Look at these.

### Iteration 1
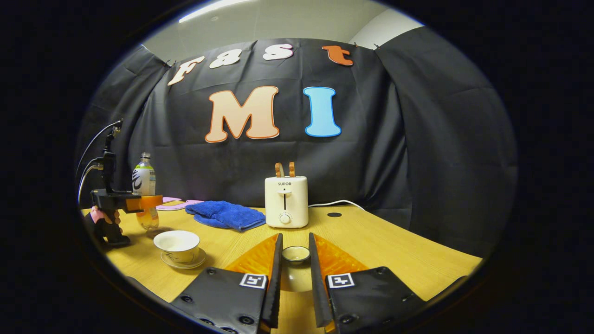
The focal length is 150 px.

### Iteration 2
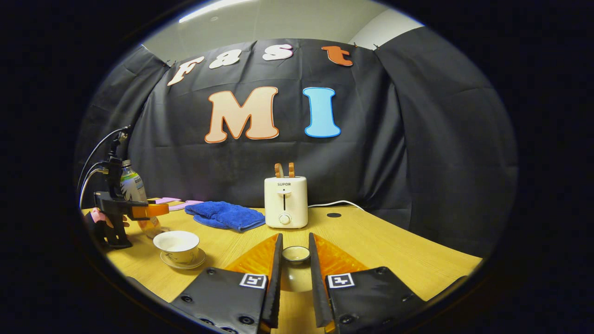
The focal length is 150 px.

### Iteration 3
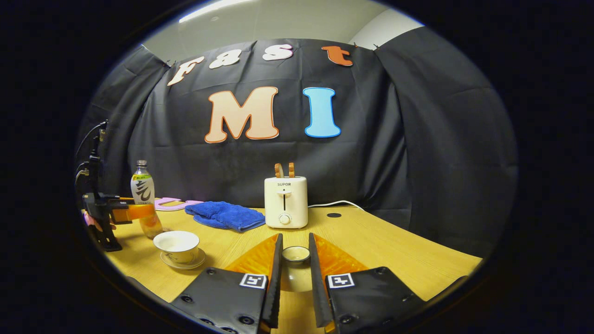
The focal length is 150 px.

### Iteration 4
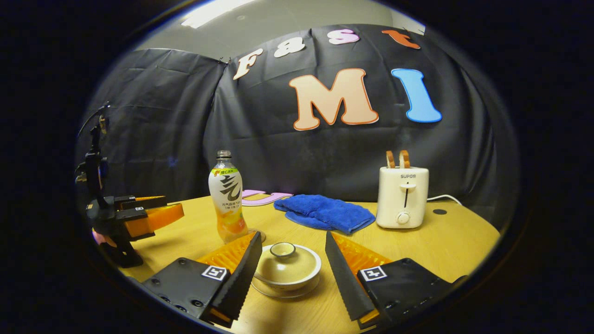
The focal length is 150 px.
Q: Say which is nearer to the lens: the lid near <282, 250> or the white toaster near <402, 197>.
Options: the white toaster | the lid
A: the lid
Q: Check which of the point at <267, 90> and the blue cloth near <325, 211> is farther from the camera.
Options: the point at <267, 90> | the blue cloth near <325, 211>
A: the point at <267, 90>
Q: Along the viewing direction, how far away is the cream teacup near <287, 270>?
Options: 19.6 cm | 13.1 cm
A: 13.1 cm
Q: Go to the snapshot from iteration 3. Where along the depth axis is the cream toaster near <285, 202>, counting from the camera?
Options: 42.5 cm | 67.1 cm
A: 42.5 cm
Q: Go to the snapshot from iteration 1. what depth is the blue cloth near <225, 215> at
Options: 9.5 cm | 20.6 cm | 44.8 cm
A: 44.8 cm
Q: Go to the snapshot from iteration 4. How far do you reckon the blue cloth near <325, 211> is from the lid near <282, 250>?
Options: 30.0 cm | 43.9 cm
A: 30.0 cm
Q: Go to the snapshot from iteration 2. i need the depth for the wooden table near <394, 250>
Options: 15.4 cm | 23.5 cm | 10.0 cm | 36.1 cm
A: 23.5 cm
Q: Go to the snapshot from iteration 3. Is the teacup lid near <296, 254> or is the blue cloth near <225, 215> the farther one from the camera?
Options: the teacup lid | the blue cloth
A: the blue cloth
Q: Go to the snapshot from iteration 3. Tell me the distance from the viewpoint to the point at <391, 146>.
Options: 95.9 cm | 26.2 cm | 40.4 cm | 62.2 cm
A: 62.2 cm
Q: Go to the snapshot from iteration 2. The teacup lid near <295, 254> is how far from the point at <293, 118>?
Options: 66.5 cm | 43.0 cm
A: 66.5 cm
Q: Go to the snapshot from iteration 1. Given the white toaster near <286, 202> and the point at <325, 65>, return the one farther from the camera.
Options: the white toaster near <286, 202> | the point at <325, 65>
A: the point at <325, 65>
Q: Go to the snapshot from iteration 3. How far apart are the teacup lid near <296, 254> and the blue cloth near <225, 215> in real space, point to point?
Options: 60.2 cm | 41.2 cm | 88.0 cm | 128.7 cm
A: 41.2 cm
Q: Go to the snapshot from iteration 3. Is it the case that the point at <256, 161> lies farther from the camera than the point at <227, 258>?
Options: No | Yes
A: Yes
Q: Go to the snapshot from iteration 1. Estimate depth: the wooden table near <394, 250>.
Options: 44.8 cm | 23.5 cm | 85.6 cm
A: 23.5 cm
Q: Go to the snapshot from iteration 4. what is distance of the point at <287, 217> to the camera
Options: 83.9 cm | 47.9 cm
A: 47.9 cm
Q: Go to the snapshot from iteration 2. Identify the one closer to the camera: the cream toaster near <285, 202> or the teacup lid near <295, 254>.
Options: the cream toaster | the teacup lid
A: the teacup lid
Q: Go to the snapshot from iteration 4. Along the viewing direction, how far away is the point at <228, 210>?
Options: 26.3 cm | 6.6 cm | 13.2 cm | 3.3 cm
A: 26.3 cm
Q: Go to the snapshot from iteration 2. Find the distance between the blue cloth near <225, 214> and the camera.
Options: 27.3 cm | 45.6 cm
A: 45.6 cm
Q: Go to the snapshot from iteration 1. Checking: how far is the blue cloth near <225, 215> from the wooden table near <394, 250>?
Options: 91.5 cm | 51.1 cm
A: 51.1 cm
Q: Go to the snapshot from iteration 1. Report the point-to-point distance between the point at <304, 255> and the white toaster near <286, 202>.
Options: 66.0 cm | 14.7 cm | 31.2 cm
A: 31.2 cm
